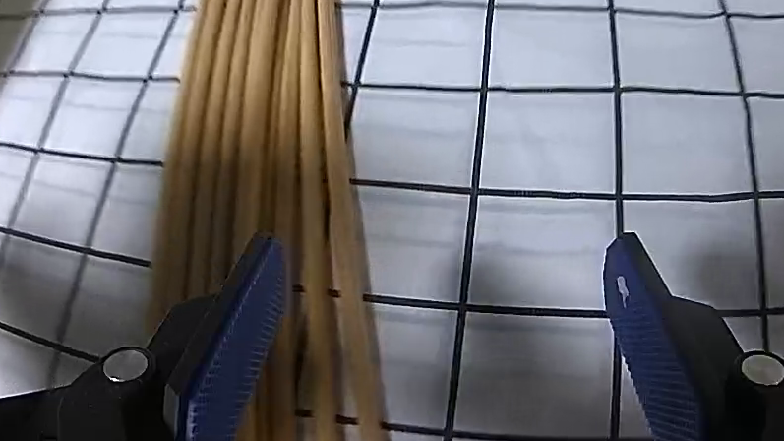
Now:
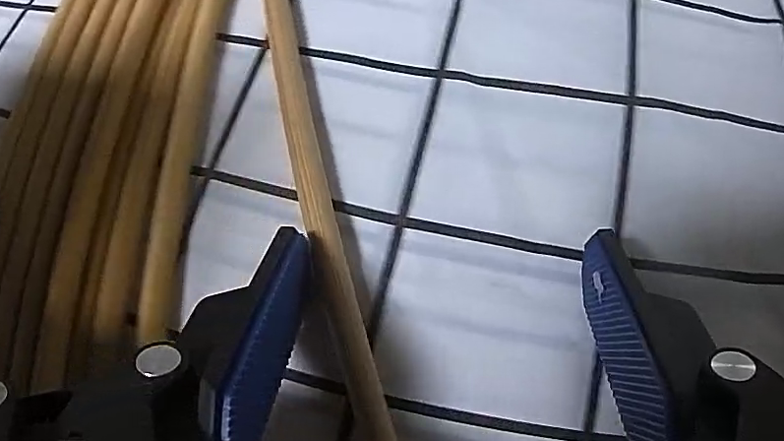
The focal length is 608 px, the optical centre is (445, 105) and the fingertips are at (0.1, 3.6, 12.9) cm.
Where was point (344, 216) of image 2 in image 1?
[435, 194]
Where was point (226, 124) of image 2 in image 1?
[339, 145]
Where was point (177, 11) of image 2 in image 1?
[283, 67]
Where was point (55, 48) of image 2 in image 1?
[188, 108]
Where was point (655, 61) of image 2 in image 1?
[632, 59]
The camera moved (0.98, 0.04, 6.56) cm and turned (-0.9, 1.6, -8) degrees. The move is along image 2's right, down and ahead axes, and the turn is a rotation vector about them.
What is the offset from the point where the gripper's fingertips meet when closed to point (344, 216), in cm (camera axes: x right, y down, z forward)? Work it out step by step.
In image 1: (435, 194)
Lens distortion: small
Corrected for the turn = (435, 194) rotated by (0.9, -1.6, 8) degrees = (406, 181)
Shift in x = 406 - 344 = 62 px
Pixels from centre = 406 - 445 = -39 px
Depth = (focal length * move right - pixels from centre * move ahead) / shift = (608 * 0.98 - (-39) * 6.56) / 62 = (595.84 - (-255.84)) / 62 = 851.68 / 62 = 13.7 cm
Right of the camera = (x - centre x) * depth / focal length = (344 - 445) * 13.7 / 608 = -2.3 cm
Down from the camera = (y - centre y) * depth / focal length = (216 - 105) * 13.7 / 608 = 2.5 cm
From the fingertips = (right, down, depth) - fingertips = (-2.3, 2.5, 13.7) - (0.1, 3.6, 12.9) = (-2.4, -1.1, 0.8) cm
Is that point where the fingertips would close? maybe
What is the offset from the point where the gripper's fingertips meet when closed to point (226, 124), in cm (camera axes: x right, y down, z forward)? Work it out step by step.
In image 1: (339, 145)
Lens distortion: too large to triangulate
Estimated depth ~ 14.2 cm
Right of the camera ~ -5.4 cm
Down from the camera ~ 0.5 cm
From the fingertips = (right, down, depth) - fingertips = (-5.4, 0.5, 14.2) - (0.1, 3.6, 12.9) = (-5.5, -3.1, 1.3) cm
Is that point where the fingertips would close? no
